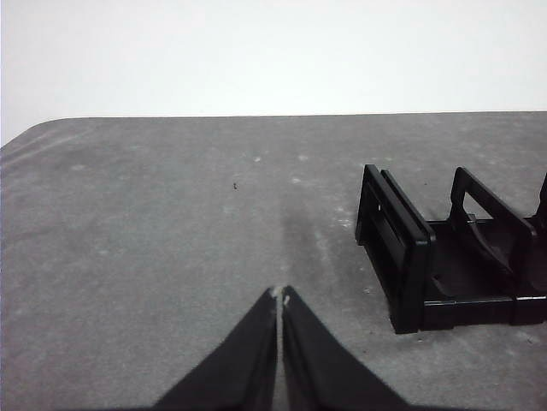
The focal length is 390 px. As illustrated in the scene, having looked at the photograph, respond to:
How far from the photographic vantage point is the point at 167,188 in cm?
46.7

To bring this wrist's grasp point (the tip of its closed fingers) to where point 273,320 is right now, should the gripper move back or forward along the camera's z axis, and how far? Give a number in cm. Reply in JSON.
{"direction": "back", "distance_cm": 2.2}

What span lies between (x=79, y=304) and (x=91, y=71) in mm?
508

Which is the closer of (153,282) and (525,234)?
(525,234)

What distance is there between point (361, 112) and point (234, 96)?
0.774 ft

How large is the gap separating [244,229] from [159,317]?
13.0cm

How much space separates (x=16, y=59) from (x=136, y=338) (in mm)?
615

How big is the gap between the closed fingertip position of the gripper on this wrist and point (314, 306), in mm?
182

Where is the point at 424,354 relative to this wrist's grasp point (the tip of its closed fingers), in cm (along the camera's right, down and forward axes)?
(9.5, 6.9, 13.6)

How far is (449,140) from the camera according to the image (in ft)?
1.995

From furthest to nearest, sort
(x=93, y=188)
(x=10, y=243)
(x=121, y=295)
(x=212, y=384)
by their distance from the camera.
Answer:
(x=93, y=188), (x=10, y=243), (x=121, y=295), (x=212, y=384)

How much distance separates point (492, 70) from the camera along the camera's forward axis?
70.1 cm

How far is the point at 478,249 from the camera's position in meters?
0.332

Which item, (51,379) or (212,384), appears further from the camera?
(51,379)

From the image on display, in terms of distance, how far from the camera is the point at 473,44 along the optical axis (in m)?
0.677

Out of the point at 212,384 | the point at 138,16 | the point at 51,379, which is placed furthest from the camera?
the point at 138,16

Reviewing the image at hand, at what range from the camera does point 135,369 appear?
0.249m

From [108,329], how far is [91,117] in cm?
54.1

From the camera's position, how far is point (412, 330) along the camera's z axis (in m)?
0.275

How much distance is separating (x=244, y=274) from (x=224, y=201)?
0.429 feet

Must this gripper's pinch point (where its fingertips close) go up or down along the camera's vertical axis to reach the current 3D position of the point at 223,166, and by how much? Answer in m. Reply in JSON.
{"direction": "up", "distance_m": 0.083}

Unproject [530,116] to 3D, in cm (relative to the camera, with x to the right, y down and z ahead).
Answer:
(45.7, -16.3, 71.3)

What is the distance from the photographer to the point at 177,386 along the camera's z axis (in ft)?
0.239

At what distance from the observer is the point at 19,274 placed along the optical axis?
1.083 ft

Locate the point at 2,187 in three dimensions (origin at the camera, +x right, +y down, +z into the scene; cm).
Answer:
(-33.4, -2.2, 47.0)

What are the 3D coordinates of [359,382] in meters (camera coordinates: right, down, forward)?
(0.015, 0.033, 0.073)
